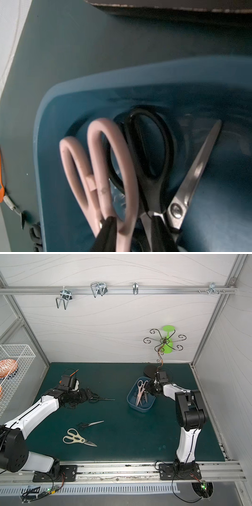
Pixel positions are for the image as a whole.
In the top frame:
**Per the end effector's camera, does it need to go up or down to point at the large pink-handled shears at (94, 185)?**
up

**Left/right offset of the large pink-handled shears at (94, 185) with respect to the end effector (cm)?**
2.3 left

**Give the along-axis distance from the fingertip plane to the large pink-handled shears at (94, 185). Answer in cm.**
2.2

